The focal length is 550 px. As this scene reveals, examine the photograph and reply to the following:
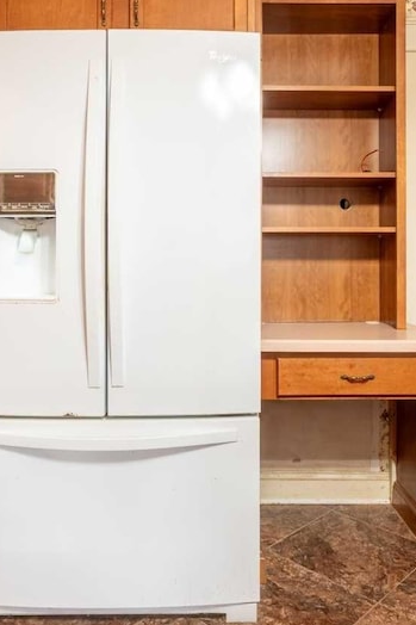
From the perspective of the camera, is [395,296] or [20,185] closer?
[20,185]

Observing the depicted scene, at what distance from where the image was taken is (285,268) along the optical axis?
2656mm

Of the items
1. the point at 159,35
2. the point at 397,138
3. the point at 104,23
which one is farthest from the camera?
the point at 397,138

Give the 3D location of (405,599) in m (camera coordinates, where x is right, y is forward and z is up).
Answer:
(0.70, 2.00, -1.02)

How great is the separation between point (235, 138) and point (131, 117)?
1.07 ft

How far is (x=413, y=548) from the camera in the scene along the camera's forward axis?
237cm

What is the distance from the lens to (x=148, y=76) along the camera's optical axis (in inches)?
66.2

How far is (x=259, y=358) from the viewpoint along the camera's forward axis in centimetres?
177

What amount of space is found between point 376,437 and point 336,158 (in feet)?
4.57

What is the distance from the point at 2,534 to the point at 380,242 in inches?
78.9

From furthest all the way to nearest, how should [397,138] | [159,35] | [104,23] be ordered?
[397,138] → [104,23] → [159,35]

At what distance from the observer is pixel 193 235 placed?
172cm

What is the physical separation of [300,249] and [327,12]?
1.05 meters

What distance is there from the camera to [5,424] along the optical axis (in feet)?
5.71

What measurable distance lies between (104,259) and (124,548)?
911 mm

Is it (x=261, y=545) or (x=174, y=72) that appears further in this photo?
(x=261, y=545)

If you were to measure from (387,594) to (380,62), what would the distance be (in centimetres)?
229

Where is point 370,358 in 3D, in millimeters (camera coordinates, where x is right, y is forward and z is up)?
(599, 2054, -167)

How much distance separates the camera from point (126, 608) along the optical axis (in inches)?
70.2

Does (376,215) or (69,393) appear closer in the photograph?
(69,393)

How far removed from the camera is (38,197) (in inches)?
67.3

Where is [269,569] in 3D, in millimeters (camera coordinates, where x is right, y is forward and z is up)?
(241, 2188, -1000)

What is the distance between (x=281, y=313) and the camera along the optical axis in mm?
2665
